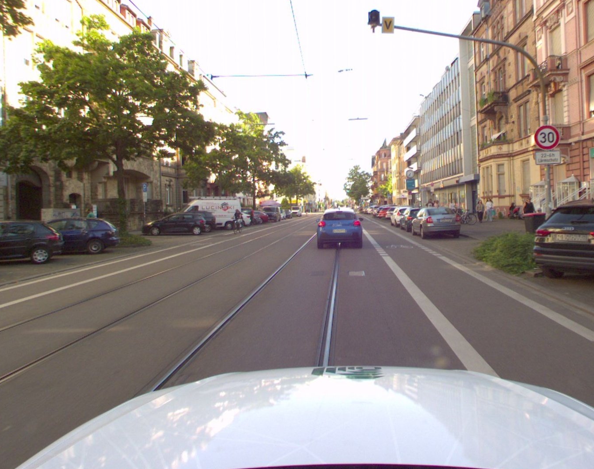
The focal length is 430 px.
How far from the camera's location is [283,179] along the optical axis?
48431 mm

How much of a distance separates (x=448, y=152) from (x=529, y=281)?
43.2 metres

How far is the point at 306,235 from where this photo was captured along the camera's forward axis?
24.3 m

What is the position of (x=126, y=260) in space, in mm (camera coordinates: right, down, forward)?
(-5897, 871, 15913)

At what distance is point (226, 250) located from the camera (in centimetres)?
1695

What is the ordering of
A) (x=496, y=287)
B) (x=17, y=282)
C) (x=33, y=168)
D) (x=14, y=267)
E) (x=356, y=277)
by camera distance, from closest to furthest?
(x=496, y=287)
(x=356, y=277)
(x=17, y=282)
(x=14, y=267)
(x=33, y=168)

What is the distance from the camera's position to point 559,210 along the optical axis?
7.97 meters

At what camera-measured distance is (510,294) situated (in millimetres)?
7221

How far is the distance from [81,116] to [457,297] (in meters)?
20.0

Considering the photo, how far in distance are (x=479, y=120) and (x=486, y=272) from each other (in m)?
31.1

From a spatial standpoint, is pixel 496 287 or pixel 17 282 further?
pixel 17 282

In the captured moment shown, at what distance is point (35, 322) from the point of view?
676 centimetres

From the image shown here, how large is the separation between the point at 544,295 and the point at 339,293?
11.7ft

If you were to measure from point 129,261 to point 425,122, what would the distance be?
5525 cm

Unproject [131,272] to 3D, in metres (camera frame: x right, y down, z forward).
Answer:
(-4.38, 0.98, 12.21)

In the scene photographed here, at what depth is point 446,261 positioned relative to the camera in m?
11.6

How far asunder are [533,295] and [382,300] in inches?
108

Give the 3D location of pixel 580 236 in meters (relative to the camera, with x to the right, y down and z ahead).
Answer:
(5.07, 0.04, 7.15)

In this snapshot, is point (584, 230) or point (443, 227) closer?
point (584, 230)

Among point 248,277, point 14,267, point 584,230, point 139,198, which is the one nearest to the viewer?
point 584,230

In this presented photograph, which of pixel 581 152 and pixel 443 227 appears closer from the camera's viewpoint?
pixel 443 227

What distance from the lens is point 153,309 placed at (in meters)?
7.18

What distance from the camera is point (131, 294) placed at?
28.4 ft
